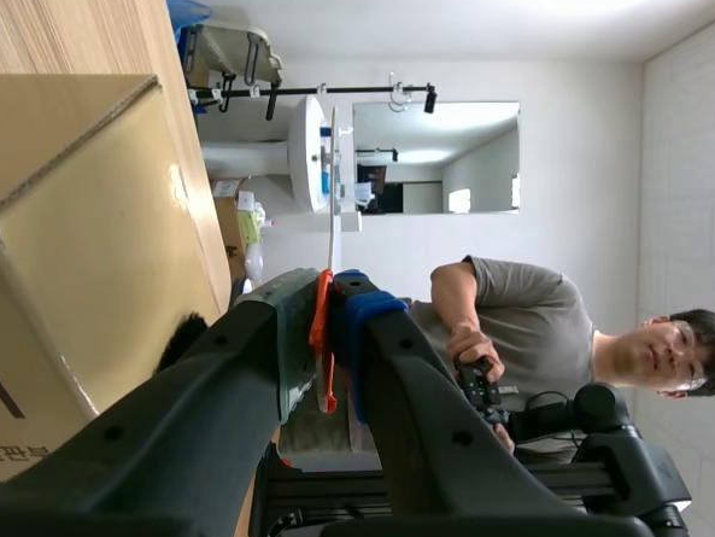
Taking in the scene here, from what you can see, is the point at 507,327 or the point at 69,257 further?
the point at 507,327

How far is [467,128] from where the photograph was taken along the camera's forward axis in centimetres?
250.2

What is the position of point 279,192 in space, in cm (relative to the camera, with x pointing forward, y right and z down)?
(231.2, -38.0, -36.9)

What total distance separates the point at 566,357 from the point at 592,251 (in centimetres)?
165.0

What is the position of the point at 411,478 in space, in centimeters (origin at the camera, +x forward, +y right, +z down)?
(6.7, 0.8, 3.0)

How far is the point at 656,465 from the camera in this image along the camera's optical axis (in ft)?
2.628

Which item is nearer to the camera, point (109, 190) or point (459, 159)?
point (109, 190)

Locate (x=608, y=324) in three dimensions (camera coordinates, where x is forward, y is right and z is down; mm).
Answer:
(2460, 1337, 296)

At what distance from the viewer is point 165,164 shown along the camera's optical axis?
170 millimetres

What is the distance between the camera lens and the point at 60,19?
282mm

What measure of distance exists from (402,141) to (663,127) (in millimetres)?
1274

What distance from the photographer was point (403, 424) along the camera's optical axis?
0.071 m

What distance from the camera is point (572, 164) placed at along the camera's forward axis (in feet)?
7.825

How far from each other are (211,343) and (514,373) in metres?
1.018

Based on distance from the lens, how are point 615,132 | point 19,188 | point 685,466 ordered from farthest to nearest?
point 615,132
point 685,466
point 19,188

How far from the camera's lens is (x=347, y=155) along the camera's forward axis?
244.8cm

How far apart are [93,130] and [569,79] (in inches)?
104.31

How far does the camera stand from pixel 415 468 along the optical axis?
64 mm

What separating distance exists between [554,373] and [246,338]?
104.4 centimetres

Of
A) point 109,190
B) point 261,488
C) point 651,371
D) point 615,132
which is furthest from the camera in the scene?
point 615,132

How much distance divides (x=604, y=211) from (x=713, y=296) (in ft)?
2.215

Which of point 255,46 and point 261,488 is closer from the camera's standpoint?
point 261,488

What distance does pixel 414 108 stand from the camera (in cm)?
244.9
